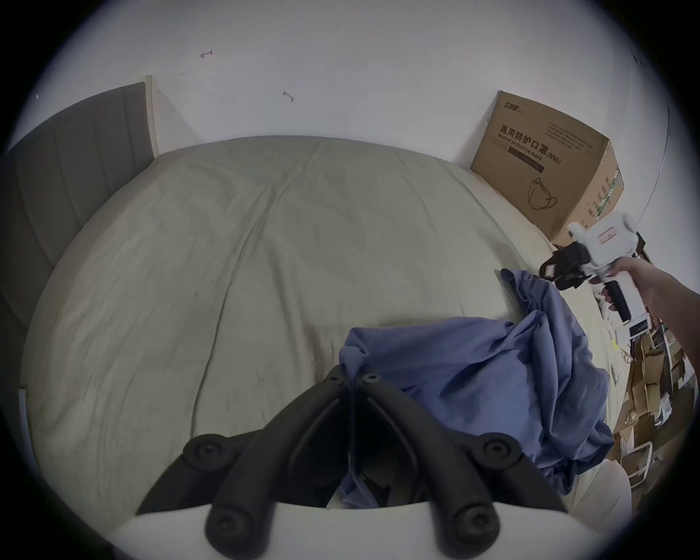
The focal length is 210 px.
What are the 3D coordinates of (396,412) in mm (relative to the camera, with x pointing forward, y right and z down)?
(64, 17, 47)

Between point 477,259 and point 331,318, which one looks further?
point 477,259

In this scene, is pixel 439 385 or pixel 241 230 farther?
pixel 241 230

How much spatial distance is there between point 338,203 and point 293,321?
0.730 ft

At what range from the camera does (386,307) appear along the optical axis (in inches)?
8.20

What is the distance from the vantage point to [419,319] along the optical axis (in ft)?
0.672

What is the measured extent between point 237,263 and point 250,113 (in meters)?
0.738

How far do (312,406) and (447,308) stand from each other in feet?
0.647

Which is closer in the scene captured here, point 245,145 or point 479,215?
point 479,215

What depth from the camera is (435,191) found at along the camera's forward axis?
462 mm

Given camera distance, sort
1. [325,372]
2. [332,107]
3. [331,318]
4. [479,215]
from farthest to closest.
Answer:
1. [332,107]
2. [479,215]
3. [331,318]
4. [325,372]

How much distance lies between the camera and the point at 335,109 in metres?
0.614

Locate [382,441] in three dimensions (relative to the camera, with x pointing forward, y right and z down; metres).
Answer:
(0.065, 0.013, 0.063)

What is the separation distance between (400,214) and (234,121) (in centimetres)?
75.6

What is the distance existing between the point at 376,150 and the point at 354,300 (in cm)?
64.6

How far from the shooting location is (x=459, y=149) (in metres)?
0.797

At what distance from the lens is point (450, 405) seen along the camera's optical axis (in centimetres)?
15.0

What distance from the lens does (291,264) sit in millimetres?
224

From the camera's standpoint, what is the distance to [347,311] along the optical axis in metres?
0.197

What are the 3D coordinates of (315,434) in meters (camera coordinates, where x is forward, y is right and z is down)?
(0.058, -0.012, 0.053)

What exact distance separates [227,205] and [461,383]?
394 mm

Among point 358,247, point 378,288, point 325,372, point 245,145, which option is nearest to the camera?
point 325,372

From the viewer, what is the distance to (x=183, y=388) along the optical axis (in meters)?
0.118
